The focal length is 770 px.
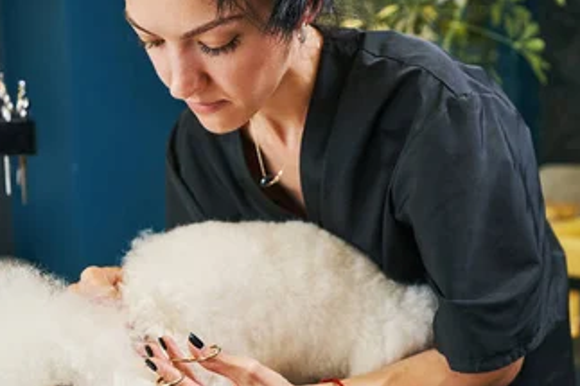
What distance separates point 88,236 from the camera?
2333mm

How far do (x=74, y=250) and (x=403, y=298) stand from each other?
1581 mm

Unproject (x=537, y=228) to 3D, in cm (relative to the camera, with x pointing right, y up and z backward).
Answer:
(31, -5, -96)

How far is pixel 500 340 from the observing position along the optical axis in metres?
0.85

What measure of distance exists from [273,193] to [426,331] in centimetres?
30

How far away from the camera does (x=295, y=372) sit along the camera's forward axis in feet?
3.16

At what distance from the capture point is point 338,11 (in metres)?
1.01

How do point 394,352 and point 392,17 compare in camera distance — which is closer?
point 394,352

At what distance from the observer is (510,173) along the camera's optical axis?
34.6 inches

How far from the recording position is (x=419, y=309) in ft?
3.16

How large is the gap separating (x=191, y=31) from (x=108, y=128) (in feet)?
5.33

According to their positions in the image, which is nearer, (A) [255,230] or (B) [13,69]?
(A) [255,230]

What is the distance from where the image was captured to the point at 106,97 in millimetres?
2324

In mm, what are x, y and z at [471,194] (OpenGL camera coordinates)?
(199, -2, -839)

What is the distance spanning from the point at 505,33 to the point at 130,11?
75.2 inches

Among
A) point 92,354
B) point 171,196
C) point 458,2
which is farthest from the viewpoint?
point 458,2

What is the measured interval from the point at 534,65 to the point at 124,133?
1249mm

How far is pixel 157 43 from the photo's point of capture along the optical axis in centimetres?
83

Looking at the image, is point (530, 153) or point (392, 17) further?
point (392, 17)

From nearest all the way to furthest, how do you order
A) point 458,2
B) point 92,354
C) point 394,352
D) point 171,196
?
point 92,354 → point 394,352 → point 171,196 → point 458,2

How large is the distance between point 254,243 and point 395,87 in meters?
0.26

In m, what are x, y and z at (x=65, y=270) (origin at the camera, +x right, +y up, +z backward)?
(-0.69, -0.24, -2.37)

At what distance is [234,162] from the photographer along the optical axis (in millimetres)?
1116
